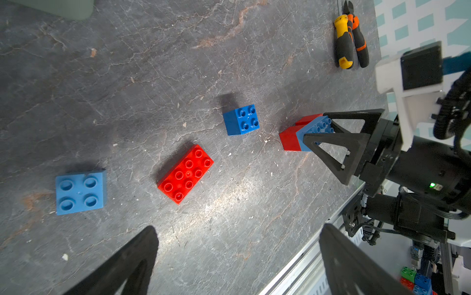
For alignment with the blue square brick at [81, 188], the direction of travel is left.
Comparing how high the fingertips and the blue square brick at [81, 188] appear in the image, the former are lower.
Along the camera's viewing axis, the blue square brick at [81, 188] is 0.15 meters out.
